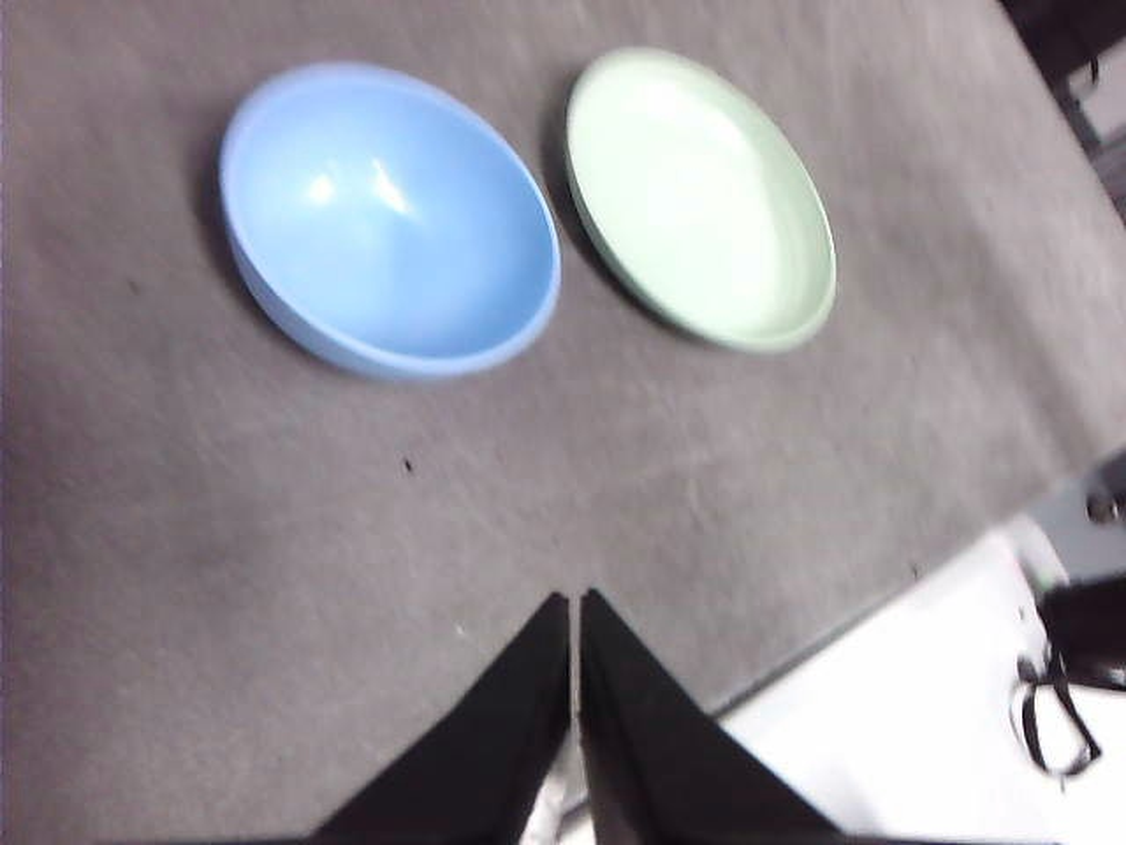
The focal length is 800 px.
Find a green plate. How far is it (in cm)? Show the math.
Location: (697, 201)
Edge pixels: (602, 58), (793, 346)
Span in pixels = √((793 - 602)² + (346 - 58)²) = 346 px
Actual span ≈ 20.1 cm
Distance = focal length × actual span / span in pixels = 800 × 20.1 / 346 = 46.5 cm
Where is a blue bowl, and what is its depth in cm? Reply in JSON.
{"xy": [393, 233], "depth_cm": 36.6}
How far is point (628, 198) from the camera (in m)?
0.468
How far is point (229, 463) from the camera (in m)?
0.299
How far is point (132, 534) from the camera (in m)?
0.274
